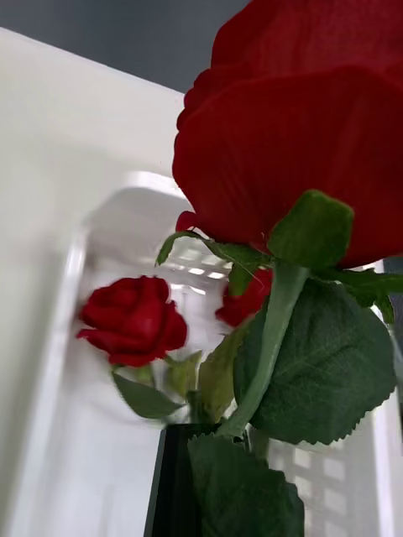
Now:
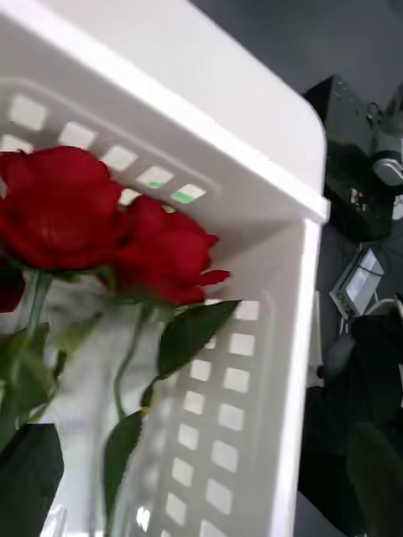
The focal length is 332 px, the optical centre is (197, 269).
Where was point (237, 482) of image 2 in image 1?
[342, 456]
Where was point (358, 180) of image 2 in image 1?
out of view
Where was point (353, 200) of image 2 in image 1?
out of view
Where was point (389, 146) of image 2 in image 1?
out of view
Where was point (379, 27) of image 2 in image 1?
out of view
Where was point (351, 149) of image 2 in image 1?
out of view
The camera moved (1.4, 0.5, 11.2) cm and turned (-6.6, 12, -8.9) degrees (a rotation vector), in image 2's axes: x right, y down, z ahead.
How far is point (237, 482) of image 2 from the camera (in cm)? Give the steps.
In image 1: (342, 456)
Lens distortion: small
Without the rotation = (342, 456) rotated by (6.6, -12, 8.9) degrees = (236, 413)
Shift in y = 413 - 482 = -69 px
Pixels from centre = 413 - 269 = 144 px
Depth = (focal length · move down - pixels from centre · move ahead) / shift = (332 · 0.5 - 144 · 11.2) / (-69) = (166 - 1612.8) / (-69) = -1446.8 / (-69) = 21.0 cm
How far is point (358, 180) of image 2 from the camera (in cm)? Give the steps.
In image 1: out of view, so can't triangulate
Depth by eye ≈ 166.9 cm
